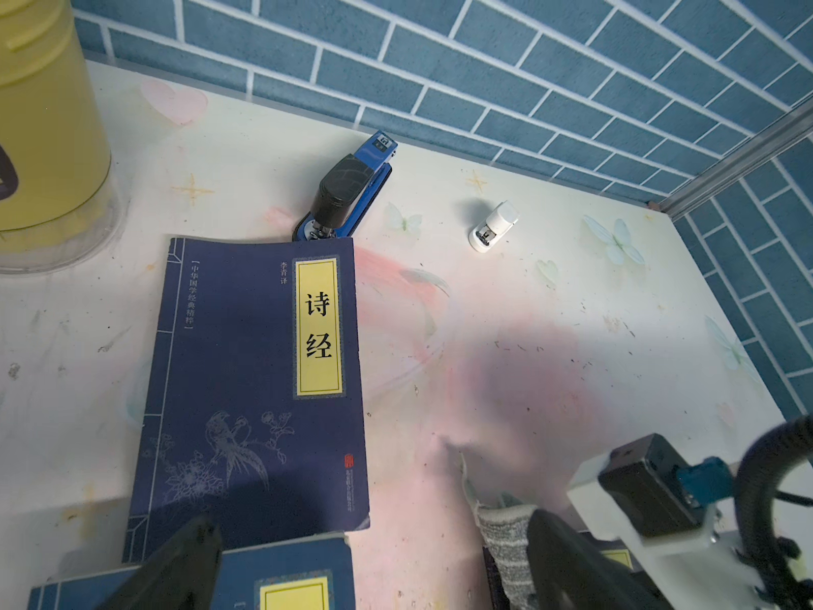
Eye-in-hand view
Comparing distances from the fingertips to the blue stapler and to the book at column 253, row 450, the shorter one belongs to the book.
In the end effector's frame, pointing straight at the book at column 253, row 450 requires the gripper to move down.
